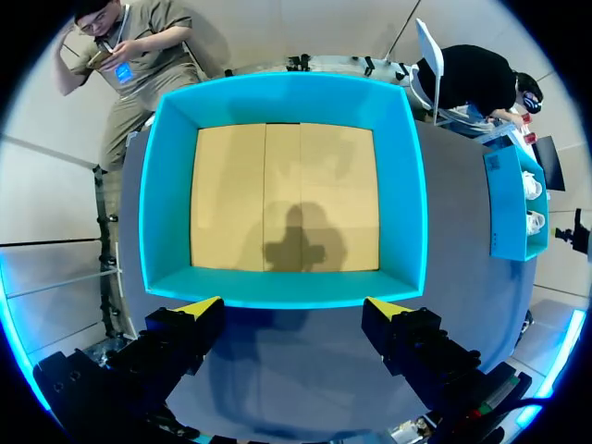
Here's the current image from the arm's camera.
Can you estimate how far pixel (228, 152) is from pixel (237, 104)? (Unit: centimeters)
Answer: approximately 9.5 cm
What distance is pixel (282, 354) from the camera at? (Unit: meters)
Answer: approximately 0.343 m
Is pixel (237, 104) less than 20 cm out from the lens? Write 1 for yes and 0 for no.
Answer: 0
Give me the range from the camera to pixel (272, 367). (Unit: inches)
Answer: approximately 13.5 in
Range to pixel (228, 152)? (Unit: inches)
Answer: approximately 13.2 in
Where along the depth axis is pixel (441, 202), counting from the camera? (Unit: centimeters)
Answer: approximately 34.6 cm
